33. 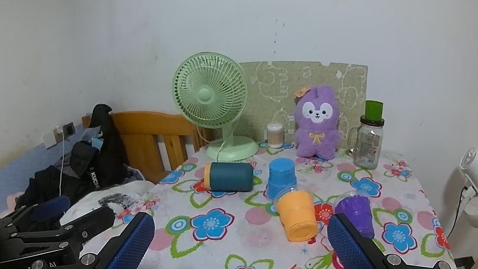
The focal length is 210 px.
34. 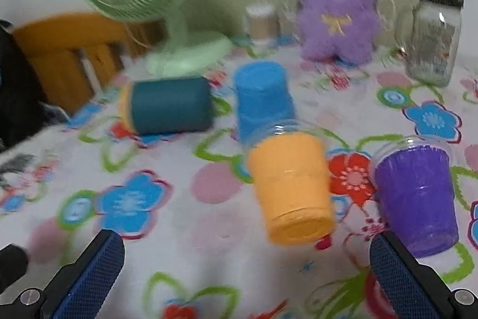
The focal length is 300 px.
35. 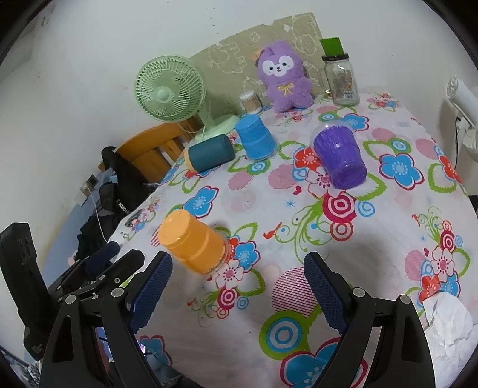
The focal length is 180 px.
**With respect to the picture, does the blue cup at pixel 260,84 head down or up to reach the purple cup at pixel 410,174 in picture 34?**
Down

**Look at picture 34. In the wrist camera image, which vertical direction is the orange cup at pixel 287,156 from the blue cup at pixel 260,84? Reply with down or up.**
Down

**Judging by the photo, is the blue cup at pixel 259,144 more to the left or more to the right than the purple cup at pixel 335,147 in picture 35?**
Left

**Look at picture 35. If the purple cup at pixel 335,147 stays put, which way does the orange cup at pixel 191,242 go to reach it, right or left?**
Right

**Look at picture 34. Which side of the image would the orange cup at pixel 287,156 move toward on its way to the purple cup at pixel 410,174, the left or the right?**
Right

